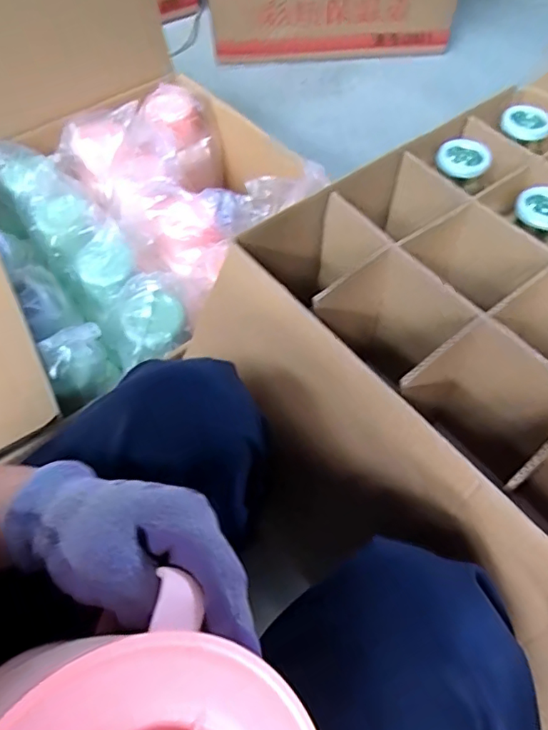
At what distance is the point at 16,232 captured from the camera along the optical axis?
74.8cm

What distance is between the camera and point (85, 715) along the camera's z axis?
0.546 ft

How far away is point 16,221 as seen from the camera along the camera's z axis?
0.74m

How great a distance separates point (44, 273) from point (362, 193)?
40.0 centimetres

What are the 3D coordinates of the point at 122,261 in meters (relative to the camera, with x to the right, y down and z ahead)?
(-0.190, -0.130, 0.670)

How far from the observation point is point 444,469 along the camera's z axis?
15.74 inches

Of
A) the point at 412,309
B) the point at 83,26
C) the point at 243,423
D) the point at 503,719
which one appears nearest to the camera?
the point at 503,719

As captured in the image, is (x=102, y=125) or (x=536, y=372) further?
(x=102, y=125)

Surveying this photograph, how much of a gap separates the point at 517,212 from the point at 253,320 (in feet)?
1.02

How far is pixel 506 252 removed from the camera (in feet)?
1.78

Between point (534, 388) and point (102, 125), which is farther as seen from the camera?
point (102, 125)

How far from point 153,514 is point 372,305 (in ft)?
1.23

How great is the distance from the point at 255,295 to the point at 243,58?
1.01 m

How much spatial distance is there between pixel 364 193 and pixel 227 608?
1.658 ft

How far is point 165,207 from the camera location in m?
0.70

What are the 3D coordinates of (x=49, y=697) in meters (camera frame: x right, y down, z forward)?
(-0.067, 0.099, 0.162)

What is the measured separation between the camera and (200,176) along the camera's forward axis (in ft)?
2.91

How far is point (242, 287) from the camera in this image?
495 millimetres

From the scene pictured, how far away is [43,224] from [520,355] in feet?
1.97

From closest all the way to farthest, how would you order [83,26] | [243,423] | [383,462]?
[243,423] < [383,462] < [83,26]

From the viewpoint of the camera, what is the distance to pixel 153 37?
1.10m

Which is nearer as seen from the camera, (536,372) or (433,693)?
(433,693)

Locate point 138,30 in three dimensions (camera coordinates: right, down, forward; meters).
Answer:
(-0.267, -0.659, 1.043)
